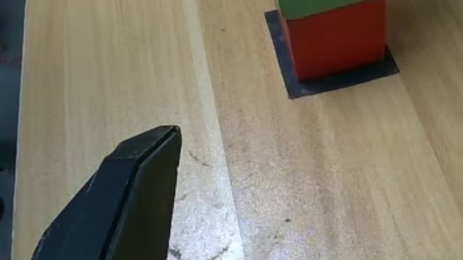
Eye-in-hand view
**Question:** Set the gripper width for the red block: how wide is it?
**Answer:** Around 3.9 centimetres

